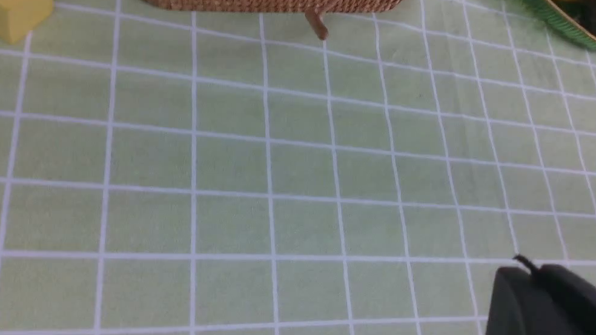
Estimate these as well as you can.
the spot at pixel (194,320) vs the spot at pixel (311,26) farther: The spot at pixel (311,26).
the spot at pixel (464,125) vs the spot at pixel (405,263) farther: The spot at pixel (464,125).
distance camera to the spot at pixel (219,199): 33.1 cm.
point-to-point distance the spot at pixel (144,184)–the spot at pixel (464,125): 25.4 cm.
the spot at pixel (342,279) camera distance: 34.2 cm.
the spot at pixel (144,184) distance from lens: 31.7 cm.
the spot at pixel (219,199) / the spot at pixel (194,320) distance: 7.2 cm.
